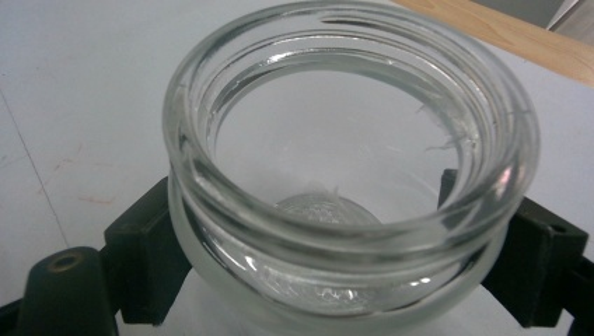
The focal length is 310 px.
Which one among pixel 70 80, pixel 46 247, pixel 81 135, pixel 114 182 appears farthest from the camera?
pixel 70 80

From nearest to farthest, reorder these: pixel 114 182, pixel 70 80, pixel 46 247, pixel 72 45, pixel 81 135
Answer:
pixel 46 247
pixel 114 182
pixel 81 135
pixel 70 80
pixel 72 45

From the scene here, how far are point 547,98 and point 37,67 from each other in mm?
354

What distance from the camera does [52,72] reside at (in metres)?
0.22

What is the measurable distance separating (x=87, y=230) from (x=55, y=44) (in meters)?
0.18

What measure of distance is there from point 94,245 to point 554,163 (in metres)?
0.24

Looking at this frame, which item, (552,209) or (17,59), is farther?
(17,59)

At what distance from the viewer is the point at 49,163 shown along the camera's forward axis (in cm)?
17.0

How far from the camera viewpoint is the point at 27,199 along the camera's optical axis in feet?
0.51

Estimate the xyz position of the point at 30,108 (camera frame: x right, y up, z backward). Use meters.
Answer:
(-0.173, 0.039, -0.197)

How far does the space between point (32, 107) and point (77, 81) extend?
32 millimetres

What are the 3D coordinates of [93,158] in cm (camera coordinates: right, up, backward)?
(-11.6, 0.5, -17.2)

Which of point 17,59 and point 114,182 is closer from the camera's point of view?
point 114,182

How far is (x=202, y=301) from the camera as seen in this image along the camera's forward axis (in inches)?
4.96

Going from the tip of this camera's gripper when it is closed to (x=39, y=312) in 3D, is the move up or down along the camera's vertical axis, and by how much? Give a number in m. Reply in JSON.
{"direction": "down", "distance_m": 0.017}

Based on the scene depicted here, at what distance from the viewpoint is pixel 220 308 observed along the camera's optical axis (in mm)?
124

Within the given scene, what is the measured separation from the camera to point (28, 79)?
21.5 cm

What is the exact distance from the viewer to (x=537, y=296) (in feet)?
0.22

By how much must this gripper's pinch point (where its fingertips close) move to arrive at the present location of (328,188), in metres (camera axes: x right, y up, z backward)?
(0.008, -0.005, -0.052)

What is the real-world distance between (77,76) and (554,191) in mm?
304

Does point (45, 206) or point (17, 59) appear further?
point (17, 59)

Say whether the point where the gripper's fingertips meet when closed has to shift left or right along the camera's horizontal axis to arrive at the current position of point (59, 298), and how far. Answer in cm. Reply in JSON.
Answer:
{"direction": "left", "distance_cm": 4.9}

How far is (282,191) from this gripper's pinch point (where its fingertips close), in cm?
5.4

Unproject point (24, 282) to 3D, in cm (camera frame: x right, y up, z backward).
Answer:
(-11.1, -4.7, -12.4)

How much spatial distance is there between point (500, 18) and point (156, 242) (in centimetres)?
35.7

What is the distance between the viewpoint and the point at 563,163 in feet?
0.54

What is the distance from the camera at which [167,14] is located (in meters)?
0.27
